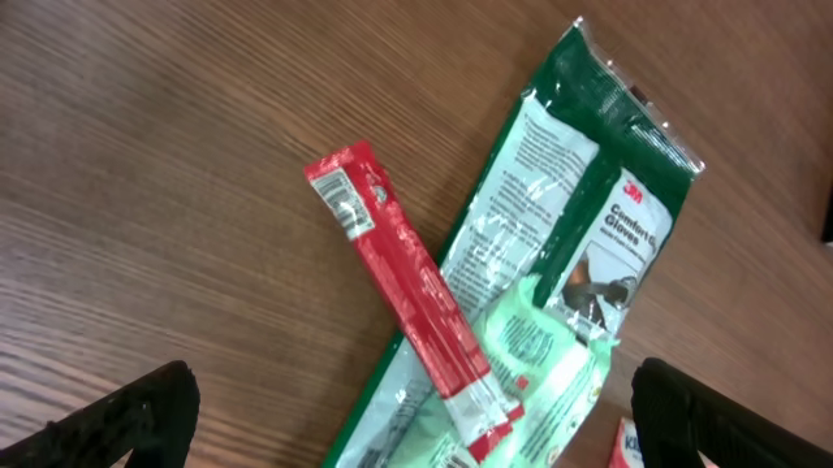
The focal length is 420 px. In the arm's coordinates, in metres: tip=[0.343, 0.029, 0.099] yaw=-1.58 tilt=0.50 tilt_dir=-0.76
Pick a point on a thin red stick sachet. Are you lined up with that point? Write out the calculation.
Thin red stick sachet: at (348, 177)
Where the gripper would land: (331, 283)
Offset right in the picture: about 0.007 m
Offset up in the picture: about 0.050 m
Picture right, in the arm's axes = (cos(yaw), sin(yaw)) = (cos(-1.58), sin(-1.58)) = (-0.009, -1.000)
Picture up, in the arm's axes = (-sin(yaw), cos(yaw)) = (1.000, -0.009)
Move = offset right * picture right + offset up * picture up = 0.007 * (-0.009, -1.000) + 0.050 * (1.000, -0.009) = (0.050, -0.007) m
Target = tip + move = (0.343, 0.029) + (0.050, -0.007) = (0.393, 0.022) m
Distance to move = sqrt(0.050^2 + (-0.007)^2) = 0.050 m
Lined up (within 0.02 m)? 0.050 >= 0.02, so no
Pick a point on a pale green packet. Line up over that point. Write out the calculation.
Pale green packet: at (551, 369)
Where the gripper would land: (331, 283)
Offset right in the picture: about 0.098 m
Offset up in the picture: about -0.041 m
Picture right, in the arm's axes = (cos(yaw), sin(yaw)) = (cos(-1.58), sin(-1.58)) = (-0.009, -1.000)
Picture up, in the arm's axes = (-sin(yaw), cos(yaw)) = (1.000, -0.009)
Move = offset right * picture right + offset up * picture up = 0.098 * (-0.009, -1.000) + (-0.041) * (1.000, -0.009) = (-0.042, -0.098) m
Target = tip + move = (0.343, 0.029) + (-0.042, -0.098) = (0.301, -0.069) m
Distance to move = sqrt((-0.042)^2 + (-0.098)^2) = 0.107 m
Lined up to begin with (within 0.02 m)? 0.107 >= 0.02, so no
